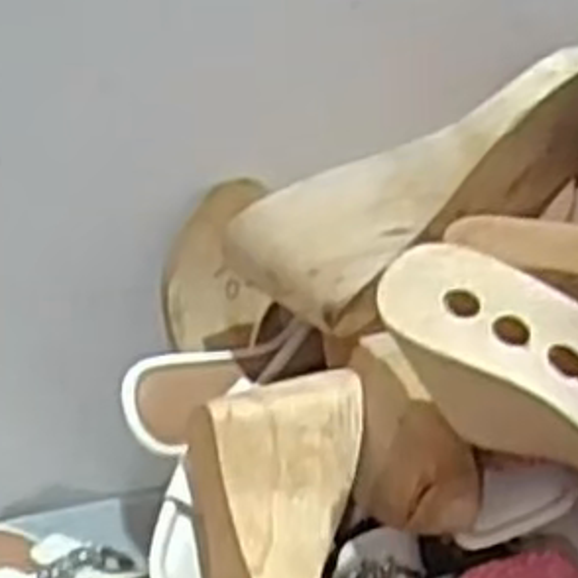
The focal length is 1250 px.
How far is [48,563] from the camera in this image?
2.312 feet

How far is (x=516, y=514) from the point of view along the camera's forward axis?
598 mm

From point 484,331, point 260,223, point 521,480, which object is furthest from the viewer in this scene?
point 260,223

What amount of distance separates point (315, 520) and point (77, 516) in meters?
0.279

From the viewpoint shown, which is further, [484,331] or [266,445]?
[266,445]

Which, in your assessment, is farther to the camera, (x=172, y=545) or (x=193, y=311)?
(x=193, y=311)

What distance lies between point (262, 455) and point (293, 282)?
0.099 m

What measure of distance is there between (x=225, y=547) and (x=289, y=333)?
0.163 meters

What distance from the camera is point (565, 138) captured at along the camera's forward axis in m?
0.671

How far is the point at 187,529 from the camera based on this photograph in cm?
63.3

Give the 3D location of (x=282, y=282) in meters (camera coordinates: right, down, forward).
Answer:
(-0.004, -0.004, 0.666)

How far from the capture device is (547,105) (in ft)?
2.109

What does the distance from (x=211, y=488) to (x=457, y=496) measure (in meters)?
0.121

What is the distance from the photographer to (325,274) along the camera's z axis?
2.142 feet

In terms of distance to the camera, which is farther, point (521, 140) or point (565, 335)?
point (521, 140)

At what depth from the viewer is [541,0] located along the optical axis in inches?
27.82

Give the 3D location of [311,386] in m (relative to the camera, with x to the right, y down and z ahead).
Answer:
(0.012, 0.050, 0.639)

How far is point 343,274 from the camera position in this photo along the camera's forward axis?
649mm

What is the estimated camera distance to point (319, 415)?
0.632 meters

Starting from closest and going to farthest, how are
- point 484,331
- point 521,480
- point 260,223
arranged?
point 484,331, point 521,480, point 260,223

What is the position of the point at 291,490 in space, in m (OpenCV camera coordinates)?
(0.001, 0.099, 0.610)

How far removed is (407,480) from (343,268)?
4.65 inches

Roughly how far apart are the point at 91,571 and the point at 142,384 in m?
0.111
